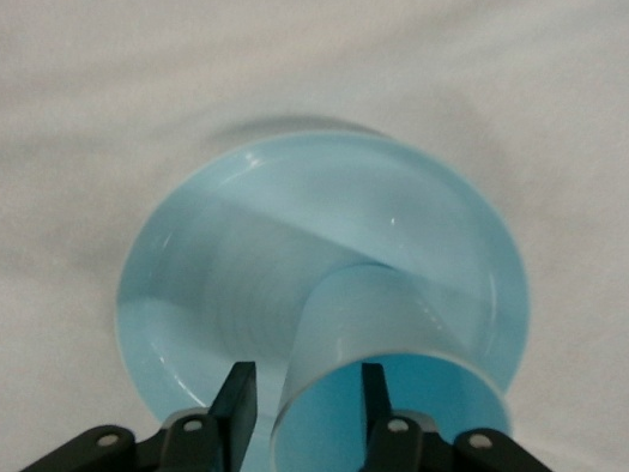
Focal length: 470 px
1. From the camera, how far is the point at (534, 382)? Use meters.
0.234
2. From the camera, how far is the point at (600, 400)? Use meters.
0.239
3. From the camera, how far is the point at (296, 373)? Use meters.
0.138
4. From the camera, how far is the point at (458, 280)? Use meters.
0.208
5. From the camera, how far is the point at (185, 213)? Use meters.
0.198
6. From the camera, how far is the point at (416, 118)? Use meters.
0.186
